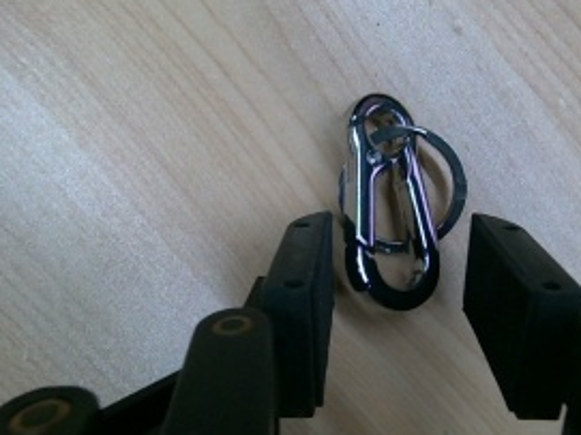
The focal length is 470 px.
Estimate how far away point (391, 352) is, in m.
0.115
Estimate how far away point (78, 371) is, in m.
0.105
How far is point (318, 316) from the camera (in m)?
0.075
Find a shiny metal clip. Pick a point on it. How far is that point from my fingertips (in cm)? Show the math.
Where the fingertips would meet: pixel (398, 262), depth ≈ 11.2 cm
Shiny metal clip: pixel (386, 133), depth ≈ 9.6 cm
Ahead = object depth - fingertip depth = 9.6 - 11.2 = -1.6 cm
Right of the fingertips ≈ -0.4 cm
Down from the fingertips ≈ -2.7 cm
Total distance = √(ahead² + right² + down²) = √((-1.6)² + (-0.4)² + (-2.7)²) = 3.2 cm
